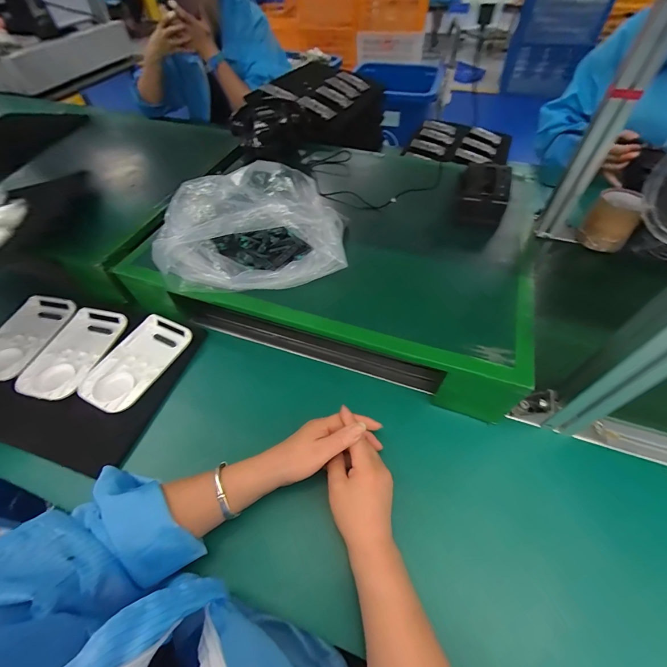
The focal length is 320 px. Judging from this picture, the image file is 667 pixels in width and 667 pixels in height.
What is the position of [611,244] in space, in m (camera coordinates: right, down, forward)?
(0.542, -0.174, 0.632)

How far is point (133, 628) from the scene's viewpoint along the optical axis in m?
0.203

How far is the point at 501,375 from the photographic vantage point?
37.2 cm

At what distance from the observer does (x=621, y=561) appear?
1.223ft

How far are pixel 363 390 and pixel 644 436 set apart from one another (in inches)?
14.71

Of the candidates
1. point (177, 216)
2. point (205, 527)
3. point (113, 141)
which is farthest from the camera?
point (113, 141)

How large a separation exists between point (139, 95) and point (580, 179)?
1.480 meters

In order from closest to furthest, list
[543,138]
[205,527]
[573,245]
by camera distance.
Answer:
[205,527] → [573,245] → [543,138]

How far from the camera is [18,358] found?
0.513 metres

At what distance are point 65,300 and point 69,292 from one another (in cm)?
3.1

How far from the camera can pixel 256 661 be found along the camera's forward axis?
27.5 centimetres

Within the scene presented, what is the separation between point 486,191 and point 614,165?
50.4cm

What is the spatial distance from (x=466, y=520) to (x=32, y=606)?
17.42 inches

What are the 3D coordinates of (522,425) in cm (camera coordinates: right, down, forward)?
(25.6, 12.5, 44.0)

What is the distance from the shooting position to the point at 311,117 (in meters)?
0.710

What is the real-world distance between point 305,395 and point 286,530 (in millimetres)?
178

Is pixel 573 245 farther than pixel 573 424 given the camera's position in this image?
Yes

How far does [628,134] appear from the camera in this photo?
0.719m

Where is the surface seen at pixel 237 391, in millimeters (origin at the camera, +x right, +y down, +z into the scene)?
(-145, 87, 486)

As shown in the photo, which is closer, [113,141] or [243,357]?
[243,357]

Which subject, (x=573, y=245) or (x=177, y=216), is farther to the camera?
(x=573, y=245)

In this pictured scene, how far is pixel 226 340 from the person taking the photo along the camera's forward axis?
0.542 metres

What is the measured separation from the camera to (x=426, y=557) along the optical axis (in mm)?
422
